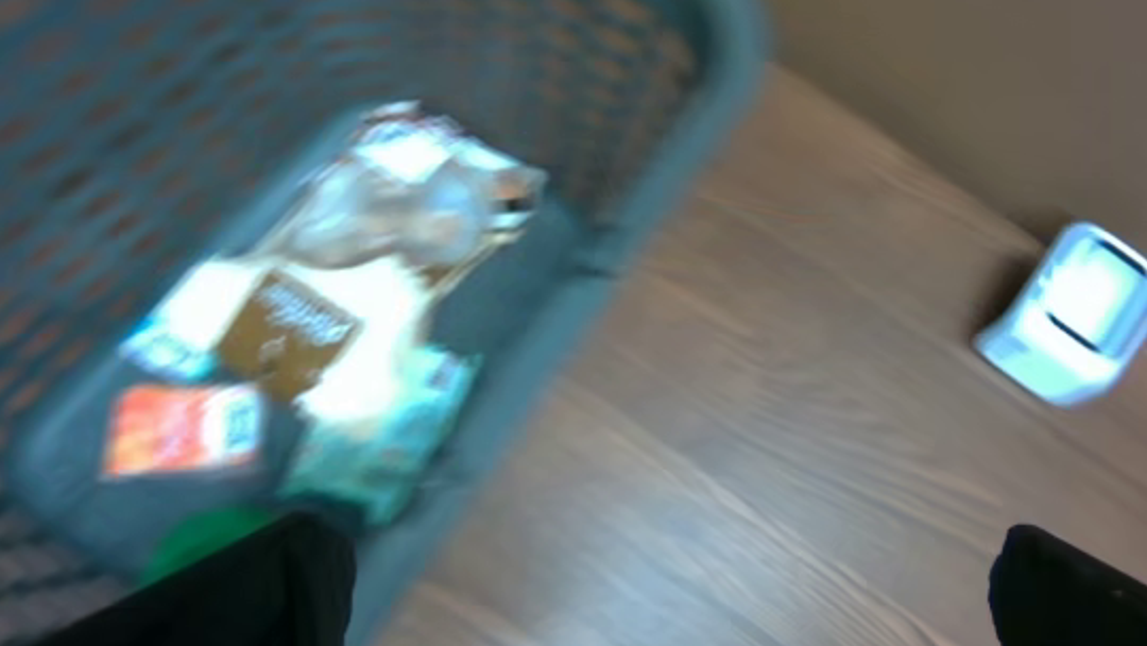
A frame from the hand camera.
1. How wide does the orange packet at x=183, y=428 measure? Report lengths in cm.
About 5 centimetres across.
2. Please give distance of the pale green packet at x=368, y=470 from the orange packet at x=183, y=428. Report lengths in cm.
Roughly 11 centimetres in a straight line.
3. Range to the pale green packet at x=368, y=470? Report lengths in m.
Maybe 0.42 metres.
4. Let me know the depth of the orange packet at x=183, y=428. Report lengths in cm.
Somewhere near 41 centimetres.
